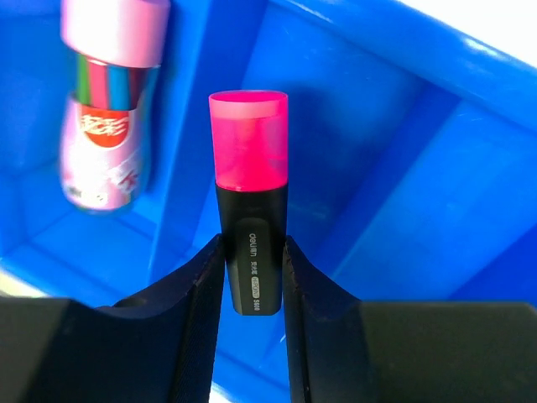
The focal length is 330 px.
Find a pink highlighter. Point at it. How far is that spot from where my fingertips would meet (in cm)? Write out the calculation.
Where the fingertips would meet: pixel (254, 243), depth ≈ 14.9 cm
Pink highlighter: pixel (248, 119), depth ≈ 10.3 cm
Ahead = object depth - fingertip depth = 10.3 - 14.9 = -4.6 cm
Right of the fingertips ≈ 0.0 cm
Down from the fingertips ≈ -4.4 cm
Straight-line distance = sqrt(ahead^2 + right^2 + down^2) = sqrt((-4.6)^2 + 0.0^2 + (-4.4)^2) = 6.4 cm
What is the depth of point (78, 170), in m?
0.176
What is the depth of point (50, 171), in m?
0.189
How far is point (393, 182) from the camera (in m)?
0.170
